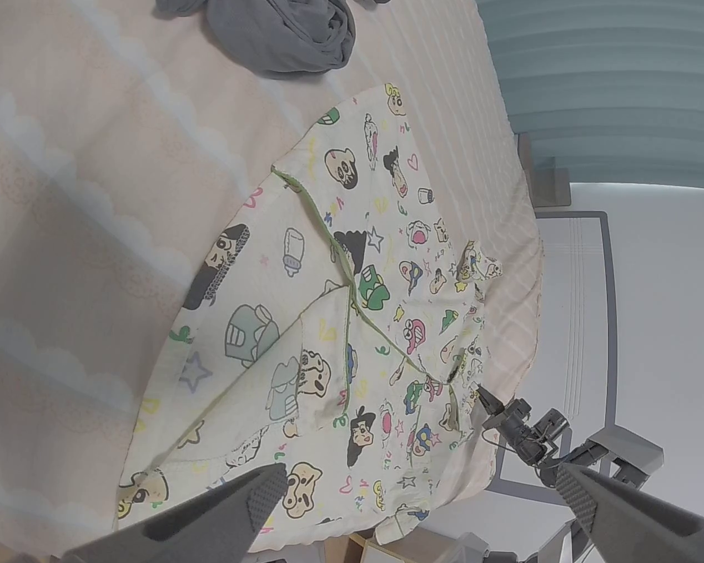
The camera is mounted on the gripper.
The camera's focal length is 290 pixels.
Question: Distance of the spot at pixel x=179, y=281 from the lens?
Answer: Roughly 0.166 m.

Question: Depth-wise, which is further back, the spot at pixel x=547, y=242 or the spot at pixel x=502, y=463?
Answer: The spot at pixel x=547, y=242.

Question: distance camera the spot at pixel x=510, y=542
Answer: Roughly 0.658 m.

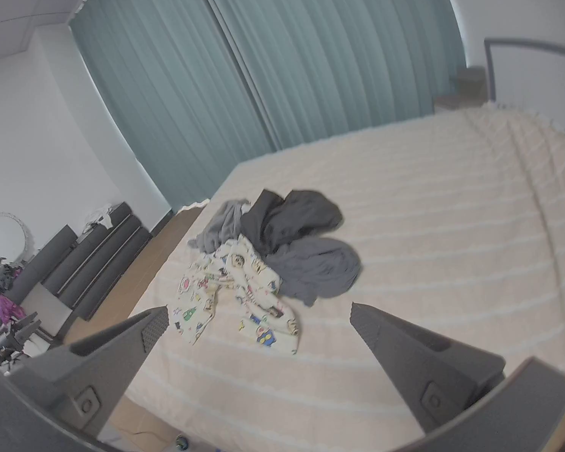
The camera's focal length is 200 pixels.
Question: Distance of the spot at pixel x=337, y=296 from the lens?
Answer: Roughly 0.417 m.

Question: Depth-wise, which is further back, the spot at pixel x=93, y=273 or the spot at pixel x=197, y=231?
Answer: The spot at pixel x=93, y=273.

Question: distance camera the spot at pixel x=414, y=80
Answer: Roughly 1.100 m.

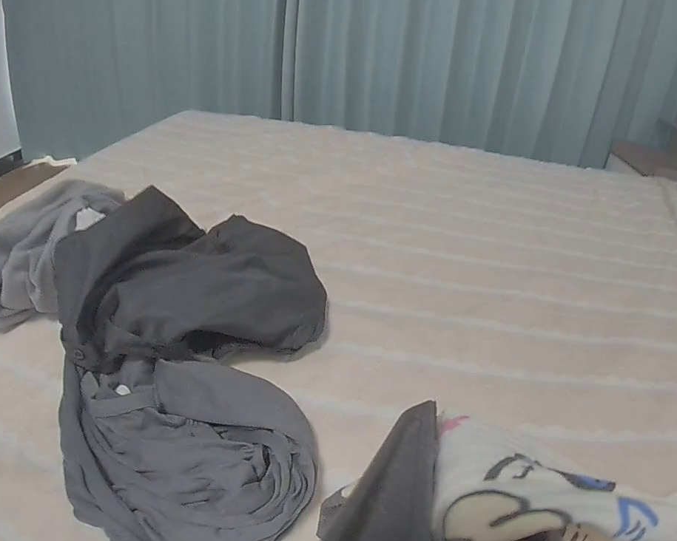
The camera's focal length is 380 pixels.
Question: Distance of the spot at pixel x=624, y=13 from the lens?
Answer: Roughly 0.945 m.

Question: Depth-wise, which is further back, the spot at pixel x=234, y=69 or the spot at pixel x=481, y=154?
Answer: The spot at pixel x=234, y=69.

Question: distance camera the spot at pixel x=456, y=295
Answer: Roughly 0.514 m.

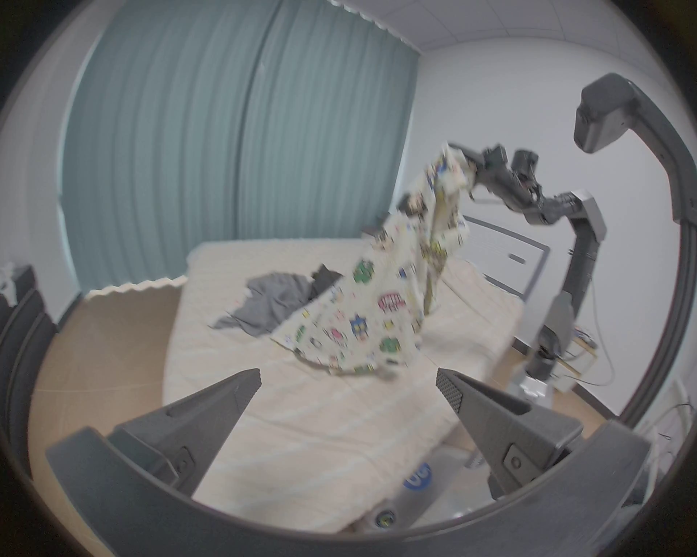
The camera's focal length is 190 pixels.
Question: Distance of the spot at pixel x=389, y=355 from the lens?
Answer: Roughly 0.374 m.

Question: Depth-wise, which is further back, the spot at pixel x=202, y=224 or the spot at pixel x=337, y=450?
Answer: The spot at pixel x=202, y=224.

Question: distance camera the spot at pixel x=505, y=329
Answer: Roughly 0.748 m.

